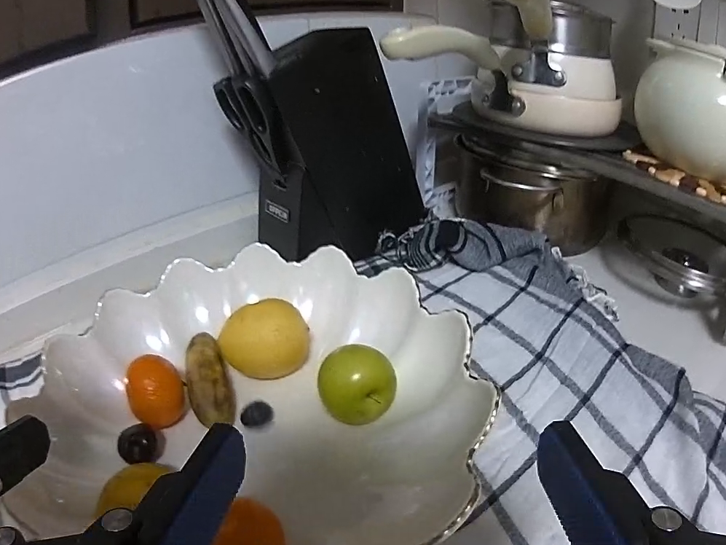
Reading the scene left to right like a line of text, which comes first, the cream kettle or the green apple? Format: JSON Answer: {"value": "the green apple"}
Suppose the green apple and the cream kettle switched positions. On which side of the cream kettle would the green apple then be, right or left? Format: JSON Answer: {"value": "right"}
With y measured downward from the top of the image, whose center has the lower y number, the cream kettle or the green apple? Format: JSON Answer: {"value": "the cream kettle"}
